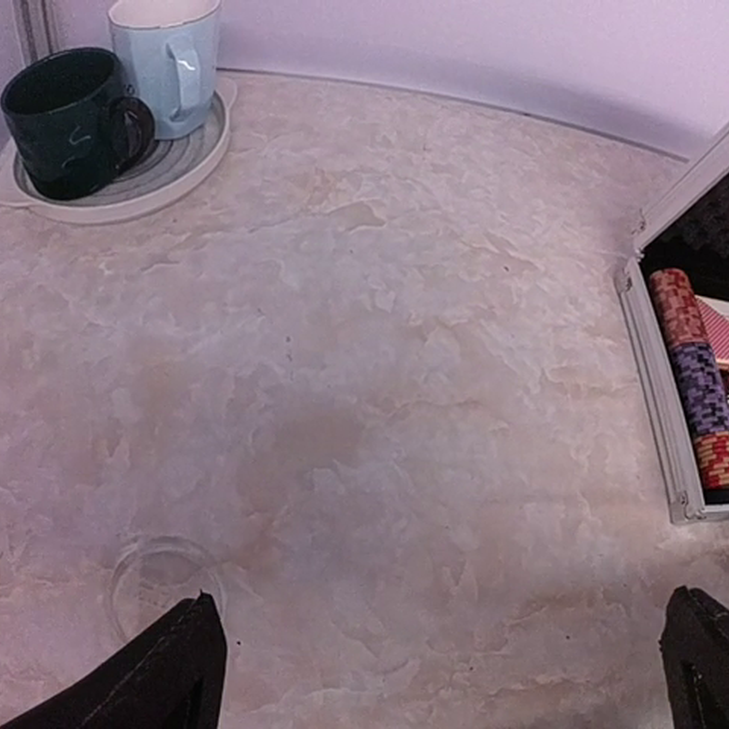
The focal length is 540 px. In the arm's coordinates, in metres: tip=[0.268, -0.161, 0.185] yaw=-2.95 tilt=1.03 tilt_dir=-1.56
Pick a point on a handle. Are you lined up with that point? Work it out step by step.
Handle: pixel (131, 117)
Spot straight below the gripper: (343, 647)
Offset right in the image ≈ -0.174 m
Offset up in the image ≈ 0.285 m
Image right, in the arm's axes = (cos(yaw), sin(yaw)) = (cos(-2.95), sin(-2.95)) = (-0.982, -0.190)
Image up, in the arm's axes = (-sin(yaw), cos(yaw)) = (0.190, -0.982)
Move = offset right × image right + offset up × image up = -0.174 × (-0.982, -0.190) + 0.285 × (0.190, -0.982) = (0.225, -0.247) m
New position = tip + move = (0.268, -0.161) + (0.225, -0.247) = (0.493, -0.408) m
Length of the move = √(0.225² + (-0.247)²) = 0.334 m
Lined up (within 0.02 m)? 0.334 ≥ 0.02, so no
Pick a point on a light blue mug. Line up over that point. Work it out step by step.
Light blue mug: pixel (164, 38)
Spot straight below the gripper: (343, 647)
Offset right in the image ≈ -0.163 m
Offset up in the image ≈ 0.327 m
Image right, in the arm's axes = (cos(yaw), sin(yaw)) = (cos(-2.95), sin(-2.95)) = (-0.982, -0.190)
Image up, in the arm's axes = (-sin(yaw), cos(yaw)) = (0.190, -0.982)
Move = offset right × image right + offset up × image up = -0.163 × (-0.982, -0.190) + 0.327 × (0.190, -0.982) = (0.222, -0.290) m
New position = tip + move = (0.268, -0.161) + (0.222, -0.290) = (0.490, -0.451) m
Length of the move = √(0.222² + (-0.290)²) = 0.365 m
Lined up before moving (within 0.02 m)? 0.365 ≥ 0.02, so no
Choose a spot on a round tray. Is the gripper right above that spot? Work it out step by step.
Round tray: pixel (175, 166)
Spot straight below the gripper: (343, 647)
Offset right in the image ≈ -0.155 m
Offset up in the image ≈ 0.313 m
Image right, in the arm's axes = (cos(yaw), sin(yaw)) = (cos(-2.95), sin(-2.95)) = (-0.982, -0.190)
Image up, in the arm's axes = (-sin(yaw), cos(yaw)) = (0.190, -0.982)
Move = offset right × image right + offset up × image up = -0.155 × (-0.982, -0.190) + 0.313 × (0.190, -0.982) = (0.212, -0.278) m
New position = tip + move = (0.268, -0.161) + (0.212, -0.278) = (0.480, -0.439) m
Length of the move = √(0.212² + (-0.278)²) = 0.350 m
Lined up (within 0.02 m)? 0.350 ≥ 0.02, so no
